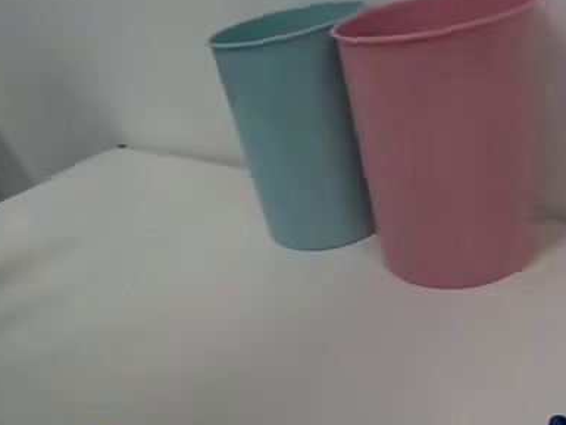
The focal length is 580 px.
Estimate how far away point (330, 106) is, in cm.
54.0
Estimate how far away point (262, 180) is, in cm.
60.6
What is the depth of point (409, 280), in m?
0.539
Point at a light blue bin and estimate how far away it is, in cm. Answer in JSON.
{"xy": [285, 90], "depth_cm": 52.6}
